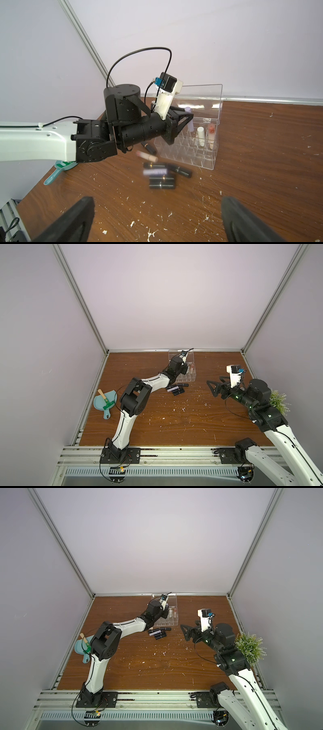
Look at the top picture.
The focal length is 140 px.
* **the cream tube seen at column 200, row 134 distance along gripper axis:** 0.296 m
* **sideways move to the cream tube seen at column 200, row 134:** 0.145 m to the right
